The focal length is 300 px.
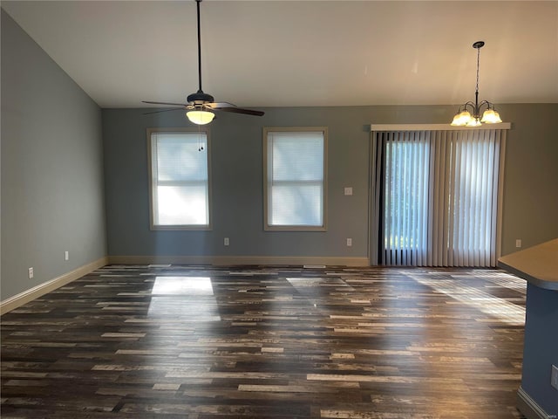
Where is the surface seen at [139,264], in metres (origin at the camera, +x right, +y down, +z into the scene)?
(-2.41, 0.95, 5.23)

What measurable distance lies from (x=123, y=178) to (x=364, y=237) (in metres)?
4.25

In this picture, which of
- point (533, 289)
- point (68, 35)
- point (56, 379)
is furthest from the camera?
point (68, 35)

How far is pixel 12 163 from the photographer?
3363 millimetres

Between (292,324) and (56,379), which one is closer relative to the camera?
(56,379)

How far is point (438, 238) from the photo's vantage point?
5016 millimetres

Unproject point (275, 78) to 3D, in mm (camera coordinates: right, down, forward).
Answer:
(-57, -1879, 4379)

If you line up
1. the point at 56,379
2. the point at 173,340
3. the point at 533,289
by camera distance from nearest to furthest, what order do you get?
the point at 533,289 < the point at 56,379 < the point at 173,340

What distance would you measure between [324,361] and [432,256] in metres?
3.52

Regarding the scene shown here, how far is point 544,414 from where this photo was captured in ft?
5.30

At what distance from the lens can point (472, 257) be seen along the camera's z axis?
5039mm

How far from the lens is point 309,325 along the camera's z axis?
2955 millimetres

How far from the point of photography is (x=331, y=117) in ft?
16.5

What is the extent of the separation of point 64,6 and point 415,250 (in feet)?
18.7

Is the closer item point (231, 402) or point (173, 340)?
point (231, 402)

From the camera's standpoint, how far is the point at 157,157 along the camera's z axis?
521 centimetres

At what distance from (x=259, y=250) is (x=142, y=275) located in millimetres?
1876

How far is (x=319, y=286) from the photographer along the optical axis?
409 cm

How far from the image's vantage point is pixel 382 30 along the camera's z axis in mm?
3490

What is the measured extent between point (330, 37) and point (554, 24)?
2457 mm

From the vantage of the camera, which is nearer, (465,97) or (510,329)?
(510,329)

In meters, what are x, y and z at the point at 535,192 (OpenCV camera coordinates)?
(4.18, -0.28, 4.95)

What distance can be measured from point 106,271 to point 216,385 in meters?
3.59
